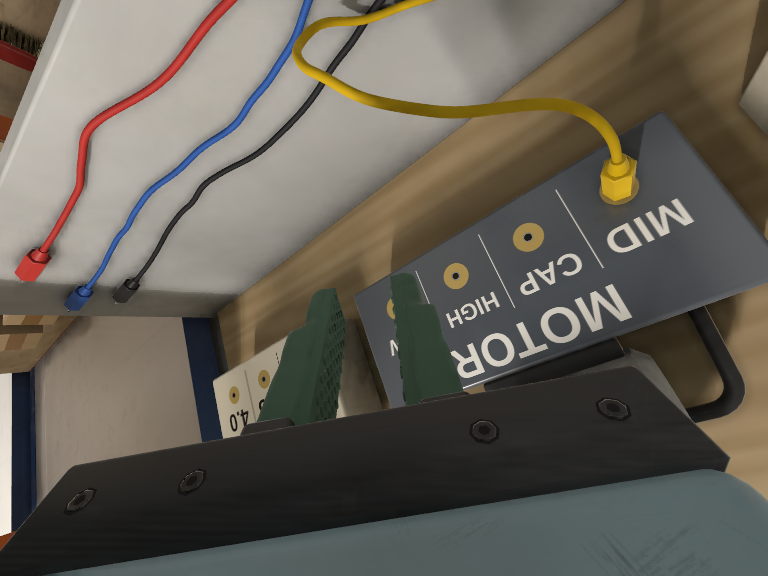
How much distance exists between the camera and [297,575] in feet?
0.141

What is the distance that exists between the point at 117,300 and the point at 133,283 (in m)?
0.034

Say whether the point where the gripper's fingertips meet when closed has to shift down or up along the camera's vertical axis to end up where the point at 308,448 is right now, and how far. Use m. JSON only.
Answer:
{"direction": "down", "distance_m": 0.023}

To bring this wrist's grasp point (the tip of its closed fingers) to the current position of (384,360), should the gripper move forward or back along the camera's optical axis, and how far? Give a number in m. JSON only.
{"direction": "forward", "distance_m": 0.112}

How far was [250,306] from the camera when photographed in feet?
1.464

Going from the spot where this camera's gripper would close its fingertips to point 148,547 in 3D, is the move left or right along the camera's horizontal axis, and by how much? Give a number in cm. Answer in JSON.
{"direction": "left", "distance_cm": 2.7}

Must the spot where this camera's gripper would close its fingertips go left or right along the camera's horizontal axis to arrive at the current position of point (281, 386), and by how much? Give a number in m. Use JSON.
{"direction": "left", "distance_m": 0.021}

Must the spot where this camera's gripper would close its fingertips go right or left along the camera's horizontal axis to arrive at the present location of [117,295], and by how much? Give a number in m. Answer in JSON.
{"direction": "left", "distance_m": 0.261}

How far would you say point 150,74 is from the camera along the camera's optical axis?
0.602 ft

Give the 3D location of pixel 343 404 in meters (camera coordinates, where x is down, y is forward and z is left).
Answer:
(0.096, 0.284, 0.033)

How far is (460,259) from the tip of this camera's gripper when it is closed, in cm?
10.7

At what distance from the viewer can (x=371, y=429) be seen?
61 mm

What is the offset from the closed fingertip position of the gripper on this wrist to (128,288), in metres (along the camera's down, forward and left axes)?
(-0.005, 0.187, 0.244)

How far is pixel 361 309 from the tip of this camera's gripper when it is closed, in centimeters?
12.9

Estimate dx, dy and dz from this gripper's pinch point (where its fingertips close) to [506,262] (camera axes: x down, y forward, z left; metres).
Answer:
(-0.022, 0.067, -0.085)

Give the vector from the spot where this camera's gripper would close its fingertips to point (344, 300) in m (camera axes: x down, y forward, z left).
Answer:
(0.007, 0.207, 0.034)

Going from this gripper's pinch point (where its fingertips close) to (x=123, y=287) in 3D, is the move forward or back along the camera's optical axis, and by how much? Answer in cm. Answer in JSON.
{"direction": "forward", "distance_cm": 18.7}

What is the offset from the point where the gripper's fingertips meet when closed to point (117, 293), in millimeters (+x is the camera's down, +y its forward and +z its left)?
(0, 193, 260)
